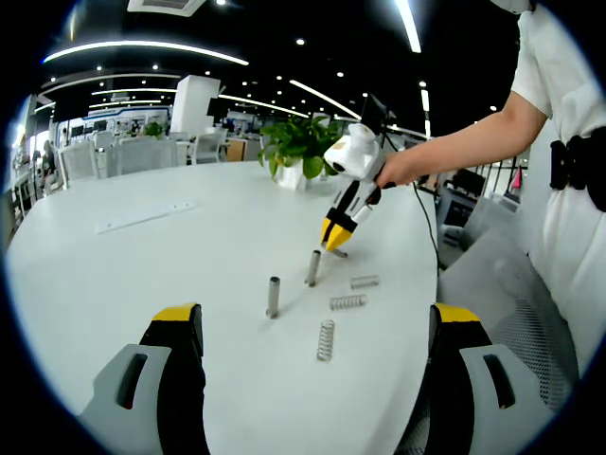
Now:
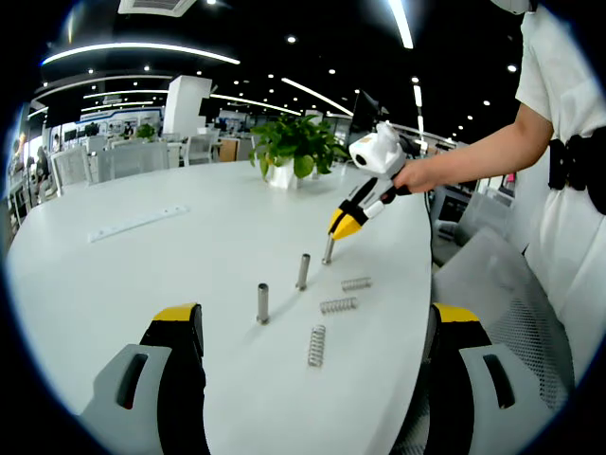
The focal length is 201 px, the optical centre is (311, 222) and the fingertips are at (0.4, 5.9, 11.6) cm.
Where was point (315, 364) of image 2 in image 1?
[324, 359]
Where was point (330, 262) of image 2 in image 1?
[339, 259]
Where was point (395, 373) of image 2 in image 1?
[401, 371]
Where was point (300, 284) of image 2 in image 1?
[310, 281]
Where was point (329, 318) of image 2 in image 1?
[338, 314]
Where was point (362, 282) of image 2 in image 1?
[370, 279]
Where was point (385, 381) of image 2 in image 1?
[392, 378]
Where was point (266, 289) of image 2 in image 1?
[278, 282]
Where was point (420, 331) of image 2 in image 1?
[426, 330]
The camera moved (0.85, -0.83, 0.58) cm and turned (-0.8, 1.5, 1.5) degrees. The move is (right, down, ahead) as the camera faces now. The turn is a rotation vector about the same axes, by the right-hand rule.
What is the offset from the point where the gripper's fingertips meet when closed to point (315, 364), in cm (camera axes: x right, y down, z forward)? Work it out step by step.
In image 1: (324, 359)
Lens distortion: too large to triangulate
Estimated depth ≈ 17.9 cm
Right of the camera ≈ 0.4 cm
Down from the camera ≈ 15.5 cm
From the fingertips = (right, down, depth) − fingertips = (0.4, 15.5, 17.9) − (0.4, 5.9, 11.6) = (0.0, 9.6, 6.3) cm
Between the fingers? no
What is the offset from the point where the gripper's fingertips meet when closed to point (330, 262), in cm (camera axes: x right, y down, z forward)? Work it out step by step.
In image 1: (339, 259)
Lens distortion: small
With the camera's turn undone = (339, 259) rotated by (0.8, -1.5, -1.5) degrees = (335, 255)
Parallax in y = 255 − 262 = -7 px, too small to triangulate
Estimated depth ≈ 36.0 cm
Right of the camera = (x − centre x) × depth ÷ focal length = (330 − 311) × 36.0 ÷ 201 = 3.4 cm
Down from the camera = (y − centre y) × depth ÷ focal length = (262 − 222) × 36.0 ÷ 201 = 7.2 cm
From the fingertips = (right, down, depth) − fingertips = (3.4, 7.2, 36.0) − (0.4, 5.9, 11.6) = (3.0, 1.3, 24.4) cm
Between the fingers? no
